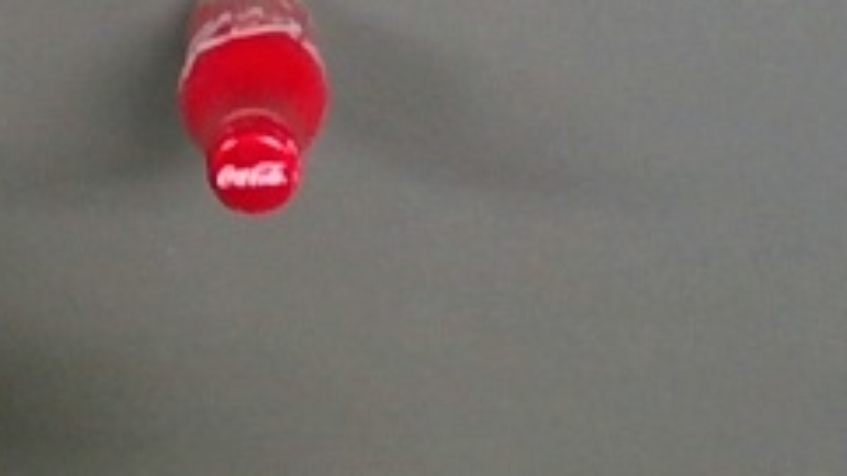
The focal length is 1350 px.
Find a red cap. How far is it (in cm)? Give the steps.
Pixel: (250, 155)
Endpoints: (253, 117), (253, 211)
Span in the image = 211 - 117 = 94 px
True span ≈ 2.8 cm
Distance from the camera = focal length × true span / span in the image = 1350 × 2.8 / 94 = 40.2 cm
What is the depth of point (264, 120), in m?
0.405
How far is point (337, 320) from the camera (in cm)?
61.6
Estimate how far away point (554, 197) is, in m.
0.597
